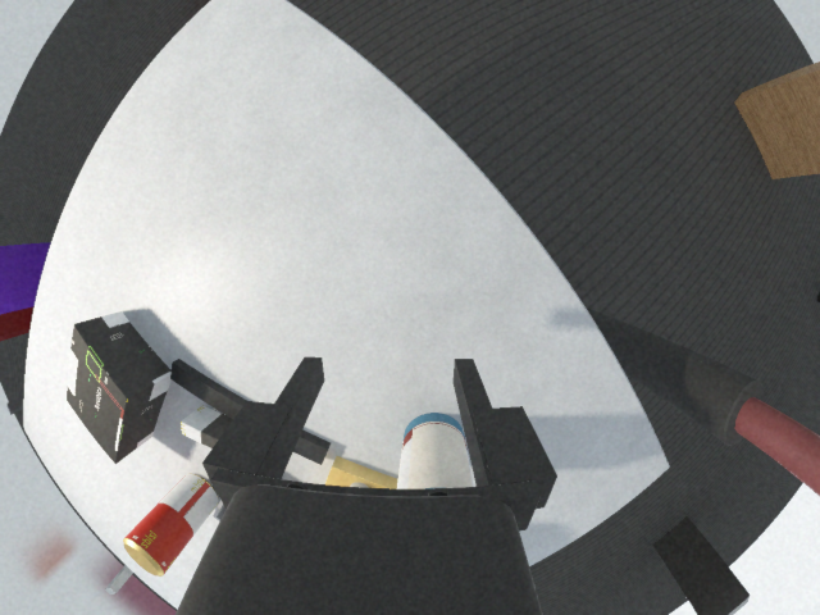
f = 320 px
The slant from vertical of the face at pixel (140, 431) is 0°.
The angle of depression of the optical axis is 80°.
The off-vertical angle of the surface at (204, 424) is 1°.
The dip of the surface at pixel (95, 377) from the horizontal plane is 0°.
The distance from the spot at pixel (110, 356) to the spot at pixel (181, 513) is 17.4 cm.
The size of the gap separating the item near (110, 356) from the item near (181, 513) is 6.3 cm.
